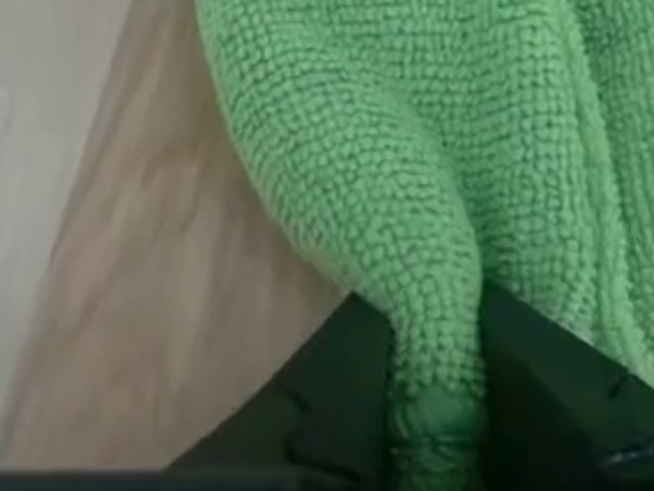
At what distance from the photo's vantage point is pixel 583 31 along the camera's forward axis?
0.396 ft

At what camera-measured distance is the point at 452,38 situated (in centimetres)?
11.3

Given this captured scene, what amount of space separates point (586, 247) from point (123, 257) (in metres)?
0.07

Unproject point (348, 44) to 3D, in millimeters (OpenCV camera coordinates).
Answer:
(3, -31, 113)

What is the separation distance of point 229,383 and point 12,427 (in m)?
0.03

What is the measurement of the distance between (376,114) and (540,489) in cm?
5.6

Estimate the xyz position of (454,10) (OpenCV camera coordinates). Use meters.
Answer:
(0.020, -0.037, 0.114)

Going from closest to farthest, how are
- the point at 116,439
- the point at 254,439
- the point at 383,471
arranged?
the point at 254,439
the point at 383,471
the point at 116,439

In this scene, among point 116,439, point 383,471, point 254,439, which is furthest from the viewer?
point 116,439

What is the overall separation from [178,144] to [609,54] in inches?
2.83

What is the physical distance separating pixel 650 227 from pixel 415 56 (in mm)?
44

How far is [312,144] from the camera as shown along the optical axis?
107 mm

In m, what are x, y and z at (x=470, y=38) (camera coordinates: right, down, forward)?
(0.022, -0.032, 0.112)

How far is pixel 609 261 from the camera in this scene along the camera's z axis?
4.24 inches

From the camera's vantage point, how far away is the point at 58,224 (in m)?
0.12

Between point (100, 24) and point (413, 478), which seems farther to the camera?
point (100, 24)

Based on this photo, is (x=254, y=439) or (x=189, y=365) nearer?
(x=254, y=439)

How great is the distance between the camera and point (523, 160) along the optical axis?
0.11 m

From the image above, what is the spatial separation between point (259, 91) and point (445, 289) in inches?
1.60

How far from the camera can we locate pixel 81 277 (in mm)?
114

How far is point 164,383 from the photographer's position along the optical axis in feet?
0.36

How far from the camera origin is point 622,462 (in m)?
0.06

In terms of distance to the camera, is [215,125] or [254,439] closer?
[254,439]
